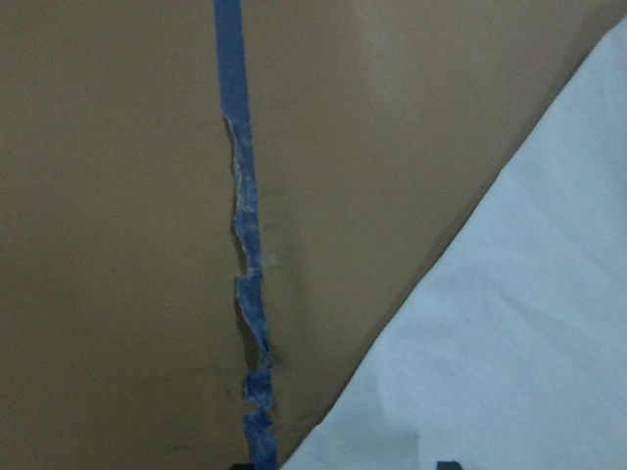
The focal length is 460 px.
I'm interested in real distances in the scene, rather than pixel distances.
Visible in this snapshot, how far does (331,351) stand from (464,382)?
0.167ft

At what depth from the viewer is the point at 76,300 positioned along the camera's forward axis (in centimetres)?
14.4

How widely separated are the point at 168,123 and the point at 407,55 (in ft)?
0.319

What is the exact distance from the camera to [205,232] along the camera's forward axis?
0.155m

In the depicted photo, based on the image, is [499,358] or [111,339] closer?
[111,339]

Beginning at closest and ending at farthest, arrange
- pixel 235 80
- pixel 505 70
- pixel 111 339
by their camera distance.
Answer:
pixel 111 339 < pixel 235 80 < pixel 505 70

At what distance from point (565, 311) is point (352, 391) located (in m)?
0.092

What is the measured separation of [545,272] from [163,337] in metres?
0.145

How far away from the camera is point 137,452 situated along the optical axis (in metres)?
0.140

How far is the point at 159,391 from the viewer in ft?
0.474

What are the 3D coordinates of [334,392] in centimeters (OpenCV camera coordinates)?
(0.7, 5.3, 15.6)

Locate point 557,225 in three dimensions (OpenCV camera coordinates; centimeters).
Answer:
(9.9, -0.5, 18.4)

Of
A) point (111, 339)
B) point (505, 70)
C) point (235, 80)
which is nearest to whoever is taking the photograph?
point (111, 339)

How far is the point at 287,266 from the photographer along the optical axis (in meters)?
0.159

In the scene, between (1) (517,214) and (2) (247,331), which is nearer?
(2) (247,331)

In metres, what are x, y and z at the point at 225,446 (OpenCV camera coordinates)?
(-0.028, 0.067, 0.146)

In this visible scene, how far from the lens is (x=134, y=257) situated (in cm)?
14.9

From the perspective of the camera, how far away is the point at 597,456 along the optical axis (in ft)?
0.559

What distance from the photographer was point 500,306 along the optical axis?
0.173 metres

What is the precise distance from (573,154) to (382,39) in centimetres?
9.3

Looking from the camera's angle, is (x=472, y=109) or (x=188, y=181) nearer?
(x=188, y=181)

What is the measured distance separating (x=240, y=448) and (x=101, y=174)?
3.97 inches

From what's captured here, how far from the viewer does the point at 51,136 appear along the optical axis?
0.150 m
